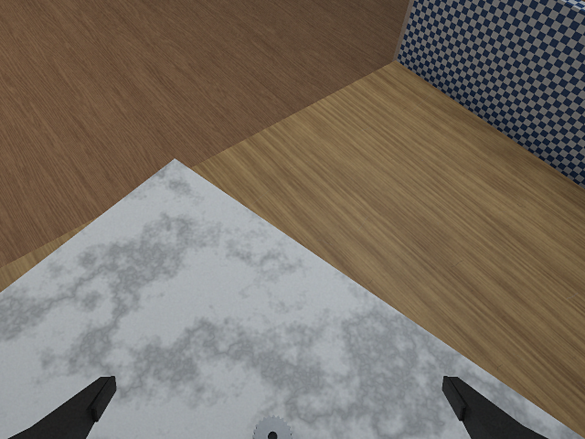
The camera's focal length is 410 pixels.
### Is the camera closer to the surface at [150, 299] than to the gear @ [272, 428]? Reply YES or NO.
NO

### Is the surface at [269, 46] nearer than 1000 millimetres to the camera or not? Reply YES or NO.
NO

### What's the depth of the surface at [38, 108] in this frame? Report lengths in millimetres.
1459 millimetres or so.

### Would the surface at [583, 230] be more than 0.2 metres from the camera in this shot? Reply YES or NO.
YES

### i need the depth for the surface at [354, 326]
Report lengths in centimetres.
That's 42 centimetres.

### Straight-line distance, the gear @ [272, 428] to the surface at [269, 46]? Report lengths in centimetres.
I'd say 166 centimetres.

